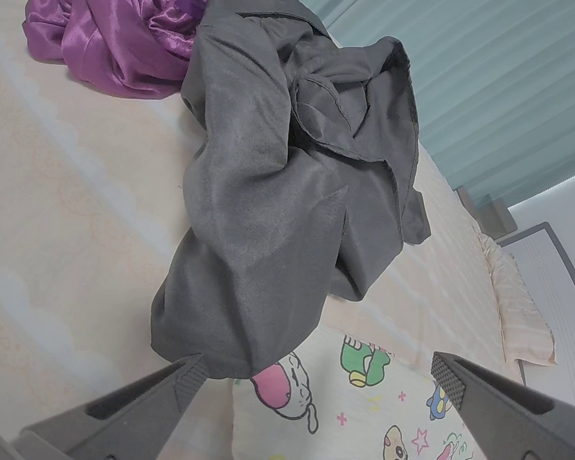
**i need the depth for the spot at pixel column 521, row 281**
91.0 cm

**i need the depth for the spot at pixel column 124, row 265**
11.6 cm

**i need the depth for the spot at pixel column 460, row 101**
107.8 cm

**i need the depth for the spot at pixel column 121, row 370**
9.2 cm

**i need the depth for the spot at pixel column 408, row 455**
12.2 cm

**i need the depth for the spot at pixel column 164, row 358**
10.6 cm

